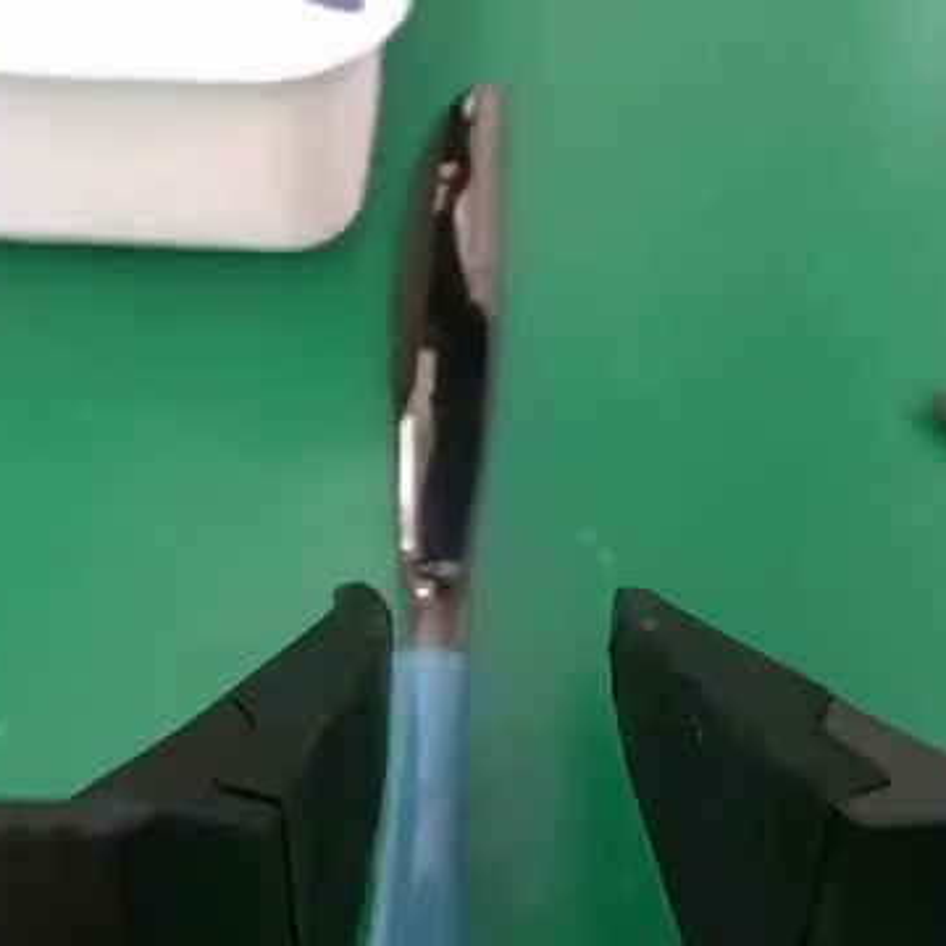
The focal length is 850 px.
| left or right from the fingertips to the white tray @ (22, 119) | Left. |
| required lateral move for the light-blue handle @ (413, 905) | Left. |
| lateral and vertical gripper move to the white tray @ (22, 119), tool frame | Left: 7.4 cm, then up: 6.4 cm. |
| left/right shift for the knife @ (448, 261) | Left: 0.8 cm. |
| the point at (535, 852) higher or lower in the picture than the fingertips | Lower. |
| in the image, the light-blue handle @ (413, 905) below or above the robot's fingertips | Below. |
